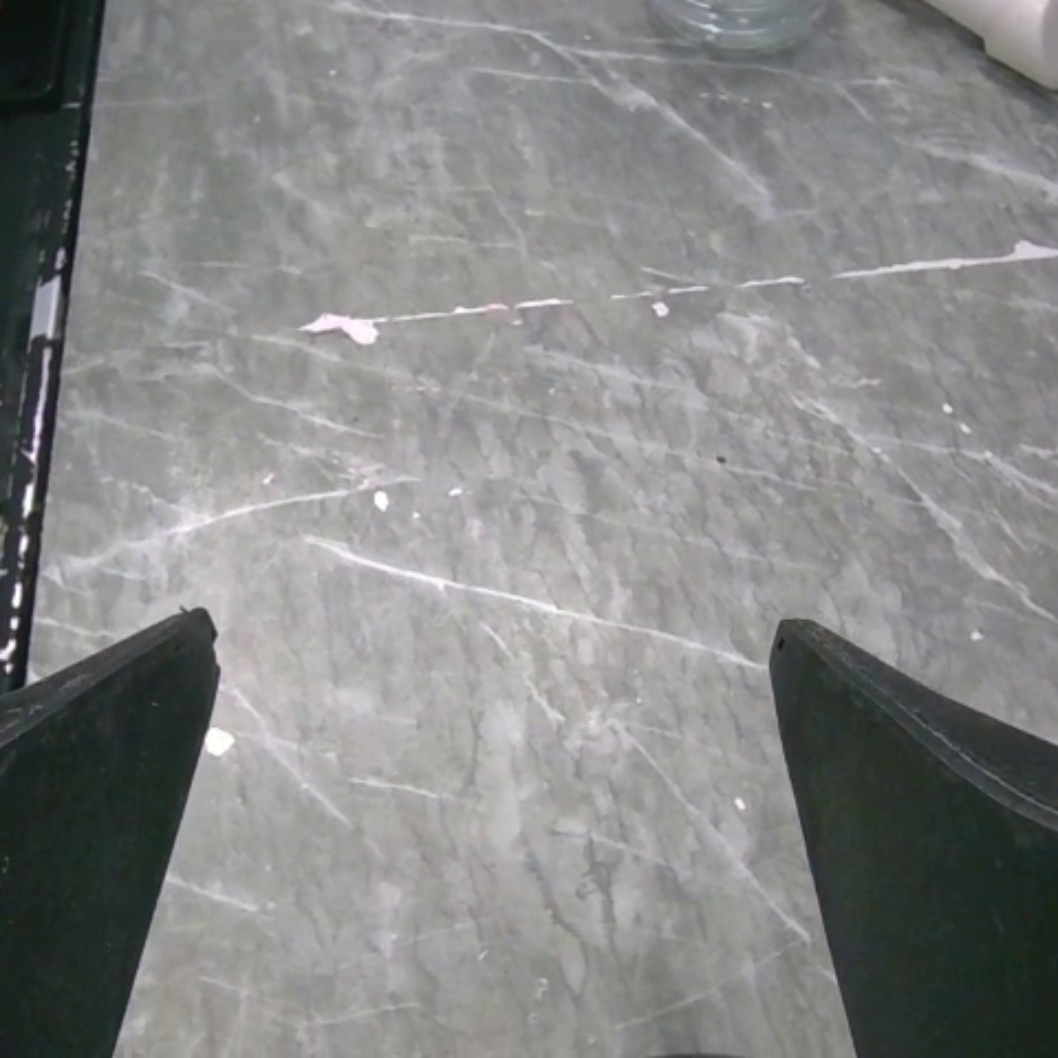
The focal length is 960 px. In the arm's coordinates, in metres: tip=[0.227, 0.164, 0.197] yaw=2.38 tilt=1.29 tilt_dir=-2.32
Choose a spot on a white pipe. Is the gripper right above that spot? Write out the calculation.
White pipe: at (1054, 54)
Where the gripper would land: (525, 809)
Gap right in the picture ~ 0.236 m
Gap up in the picture ~ 0.322 m
Picture right, in the arm's axes = (cos(yaw), sin(yaw)) = (cos(2.38), sin(2.38)) = (-0.724, 0.690)
Picture up, in the arm's axes = (-sin(yaw), cos(yaw)) = (-0.690, -0.724)
Move = gap right * picture right + gap up * picture up = 0.236 * (-0.724, 0.690) + 0.322 * (-0.690, -0.724) = (-0.393, -0.070) m
Target = tip + move = (0.227, 0.164) + (-0.393, -0.070) = (-0.166, 0.094) m
Length of the move = sqrt((-0.393)**2 + (-0.070)**2) = 0.399 m
Lined up (within 0.02 m)? 0.399 >= 0.02, so no
